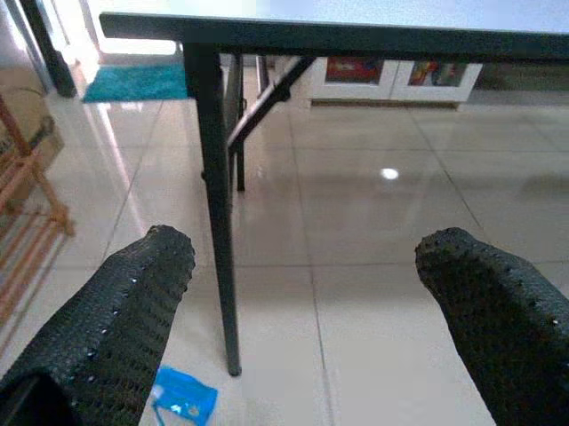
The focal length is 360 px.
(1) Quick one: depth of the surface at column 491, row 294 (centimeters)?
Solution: Approx. 7.3 cm.
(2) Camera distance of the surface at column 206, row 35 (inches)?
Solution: Approx. 10.0 in.
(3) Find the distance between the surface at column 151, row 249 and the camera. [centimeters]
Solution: Approx. 8.0 cm.
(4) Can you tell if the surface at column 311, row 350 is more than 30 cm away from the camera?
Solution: Yes.
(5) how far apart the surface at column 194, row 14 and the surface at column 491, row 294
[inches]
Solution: Approx. 9.9 in.
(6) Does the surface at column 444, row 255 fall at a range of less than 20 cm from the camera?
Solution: Yes.
